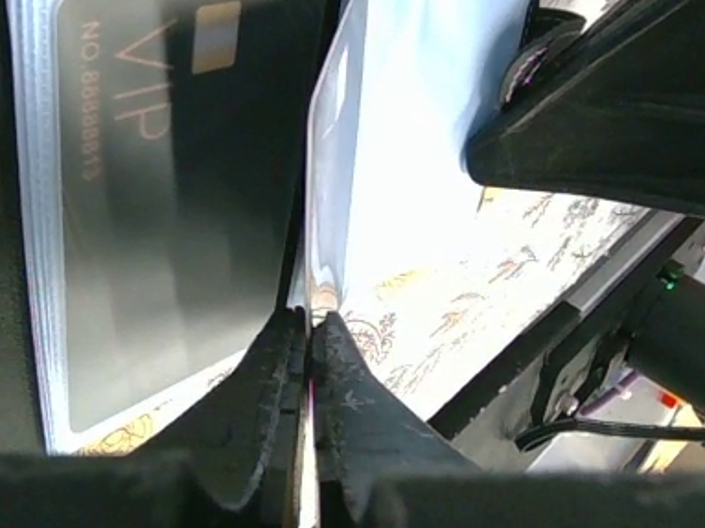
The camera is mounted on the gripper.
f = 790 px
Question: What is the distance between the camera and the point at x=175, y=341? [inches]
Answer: The camera is 6.2 inches from the point at x=175, y=341.

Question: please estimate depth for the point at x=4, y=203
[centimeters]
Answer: About 11.3 centimeters.

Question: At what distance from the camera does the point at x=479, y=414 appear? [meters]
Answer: I'd say 0.358 meters.

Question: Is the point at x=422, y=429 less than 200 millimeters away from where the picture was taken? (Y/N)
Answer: Y

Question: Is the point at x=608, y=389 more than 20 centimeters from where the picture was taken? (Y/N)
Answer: Y

